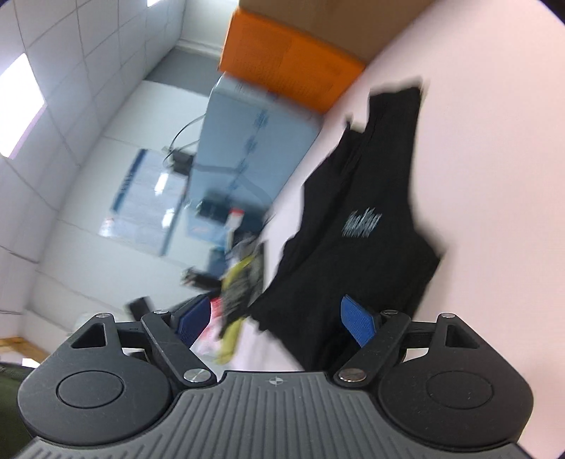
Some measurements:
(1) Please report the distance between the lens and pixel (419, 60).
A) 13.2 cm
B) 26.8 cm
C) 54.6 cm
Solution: B
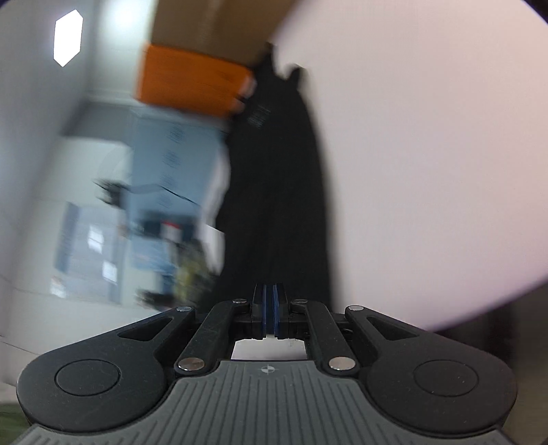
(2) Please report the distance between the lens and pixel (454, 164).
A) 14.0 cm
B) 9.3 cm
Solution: A
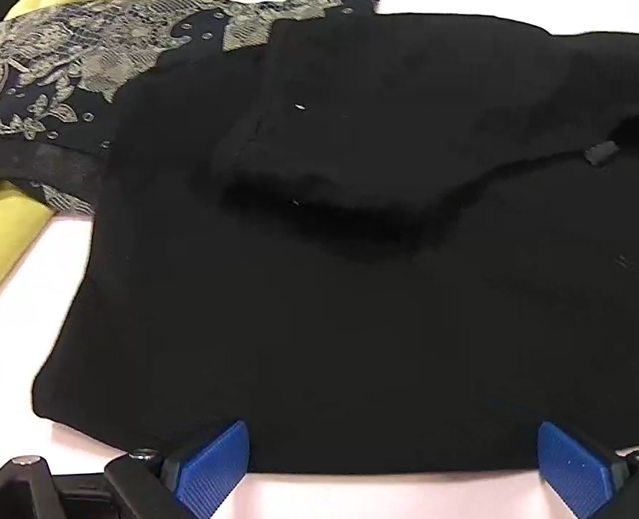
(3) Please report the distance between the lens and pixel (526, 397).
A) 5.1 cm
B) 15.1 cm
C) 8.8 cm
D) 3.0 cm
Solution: B
